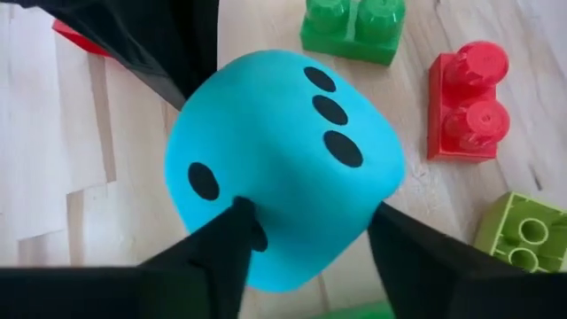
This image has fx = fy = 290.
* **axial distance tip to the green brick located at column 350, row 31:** 0.104 m
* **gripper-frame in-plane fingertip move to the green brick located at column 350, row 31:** Right: 0.031 m / up: 0.069 m
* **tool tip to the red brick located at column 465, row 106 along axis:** 0.054 m
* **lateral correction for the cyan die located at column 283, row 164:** Left
